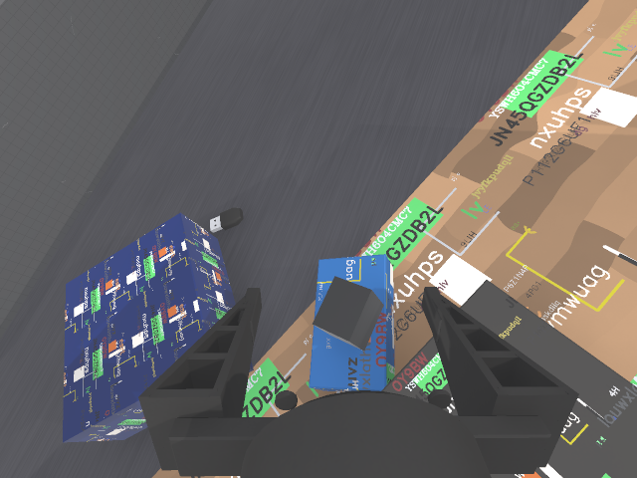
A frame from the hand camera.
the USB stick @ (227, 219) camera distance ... 322 mm
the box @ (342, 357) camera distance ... 215 mm
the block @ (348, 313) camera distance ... 193 mm
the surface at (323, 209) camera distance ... 299 mm
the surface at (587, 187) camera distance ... 230 mm
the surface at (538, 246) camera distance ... 226 mm
